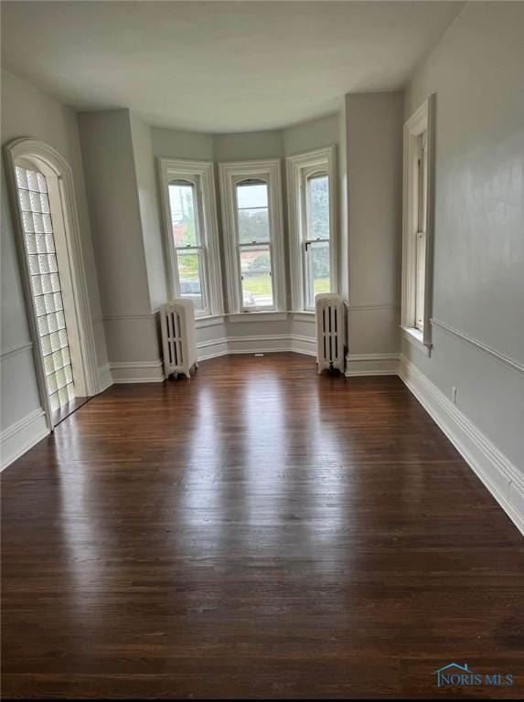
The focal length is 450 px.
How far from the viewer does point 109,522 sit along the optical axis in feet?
8.36

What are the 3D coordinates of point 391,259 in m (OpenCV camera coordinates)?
(1.41, -1.00, 4.89)

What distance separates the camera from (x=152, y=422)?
13.3 feet

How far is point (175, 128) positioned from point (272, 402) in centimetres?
360

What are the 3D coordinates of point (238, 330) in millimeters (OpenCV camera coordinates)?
(-341, -295, 6465)

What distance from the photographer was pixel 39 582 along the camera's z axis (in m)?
2.09

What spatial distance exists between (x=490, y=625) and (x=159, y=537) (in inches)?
61.5

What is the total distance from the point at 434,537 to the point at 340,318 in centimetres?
312

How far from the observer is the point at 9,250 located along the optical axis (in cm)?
353

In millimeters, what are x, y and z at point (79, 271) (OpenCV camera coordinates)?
(-1882, -814, 4637)

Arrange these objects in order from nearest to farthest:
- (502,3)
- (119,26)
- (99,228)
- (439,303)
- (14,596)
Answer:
(14,596) → (502,3) → (119,26) → (439,303) → (99,228)

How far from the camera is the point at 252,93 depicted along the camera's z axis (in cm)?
435

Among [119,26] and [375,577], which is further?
[119,26]

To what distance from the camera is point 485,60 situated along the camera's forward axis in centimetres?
261

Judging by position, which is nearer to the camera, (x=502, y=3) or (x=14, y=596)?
(x=14, y=596)

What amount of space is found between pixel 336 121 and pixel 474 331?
11.4 feet

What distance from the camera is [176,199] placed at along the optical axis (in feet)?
19.2

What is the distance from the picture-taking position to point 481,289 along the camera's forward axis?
273cm

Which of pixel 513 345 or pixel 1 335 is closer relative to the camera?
pixel 513 345

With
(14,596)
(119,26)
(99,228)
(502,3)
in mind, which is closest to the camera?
(14,596)

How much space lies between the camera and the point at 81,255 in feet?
15.4

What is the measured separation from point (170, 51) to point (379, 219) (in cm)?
256

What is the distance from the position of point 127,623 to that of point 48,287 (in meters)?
3.47
